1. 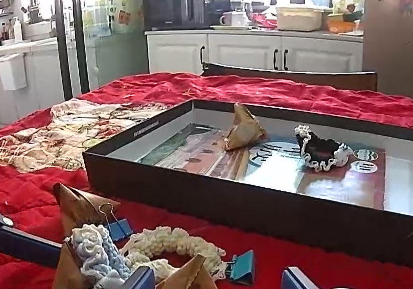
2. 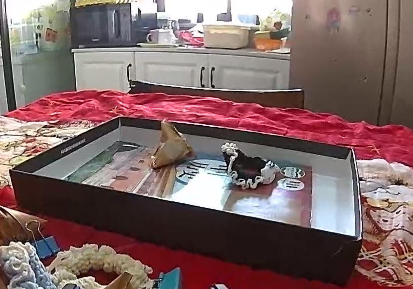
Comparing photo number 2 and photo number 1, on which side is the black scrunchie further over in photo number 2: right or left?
left
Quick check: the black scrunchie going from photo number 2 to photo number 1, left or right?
right
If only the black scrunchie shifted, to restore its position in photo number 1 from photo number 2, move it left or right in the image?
right
